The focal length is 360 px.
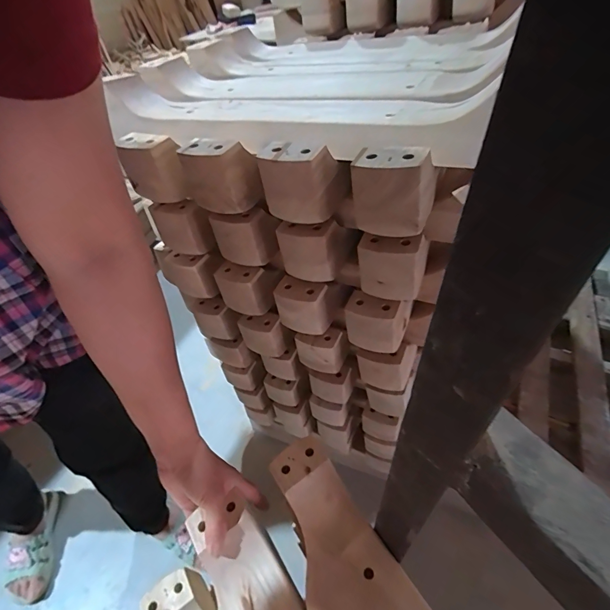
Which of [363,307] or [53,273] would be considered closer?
[53,273]

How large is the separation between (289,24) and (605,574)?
39.36 inches

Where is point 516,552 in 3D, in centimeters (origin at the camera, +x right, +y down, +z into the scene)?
(10.6, 12.4, 17.9)

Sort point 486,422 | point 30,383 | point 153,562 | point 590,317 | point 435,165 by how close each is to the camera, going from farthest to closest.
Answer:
point 590,317 → point 153,562 → point 30,383 → point 435,165 → point 486,422

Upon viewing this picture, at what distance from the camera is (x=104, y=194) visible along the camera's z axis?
0.860ft

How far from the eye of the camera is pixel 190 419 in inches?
14.50

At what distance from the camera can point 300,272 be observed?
44.0 cm

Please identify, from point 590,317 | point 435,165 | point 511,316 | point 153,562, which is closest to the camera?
point 511,316

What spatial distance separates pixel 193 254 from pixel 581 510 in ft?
1.61

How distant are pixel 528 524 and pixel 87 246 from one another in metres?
0.33

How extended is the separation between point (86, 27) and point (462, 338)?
0.27 metres

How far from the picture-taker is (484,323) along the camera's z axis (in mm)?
126

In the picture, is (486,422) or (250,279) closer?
(486,422)

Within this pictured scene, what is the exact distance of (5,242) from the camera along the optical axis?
330 millimetres

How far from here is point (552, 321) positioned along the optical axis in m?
0.10

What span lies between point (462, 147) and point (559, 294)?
0.26 metres

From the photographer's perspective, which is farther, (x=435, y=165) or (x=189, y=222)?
(x=189, y=222)

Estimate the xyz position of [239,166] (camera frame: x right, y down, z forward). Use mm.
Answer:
(-72, -154, 397)

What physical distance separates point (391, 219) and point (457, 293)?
0.697 feet

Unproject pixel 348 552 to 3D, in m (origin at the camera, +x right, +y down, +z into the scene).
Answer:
(0.045, 0.257, 0.372)

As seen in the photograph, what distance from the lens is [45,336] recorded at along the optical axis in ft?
1.39

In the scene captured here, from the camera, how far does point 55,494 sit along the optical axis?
91.9 centimetres

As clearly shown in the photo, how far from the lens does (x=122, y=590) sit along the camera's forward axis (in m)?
0.80
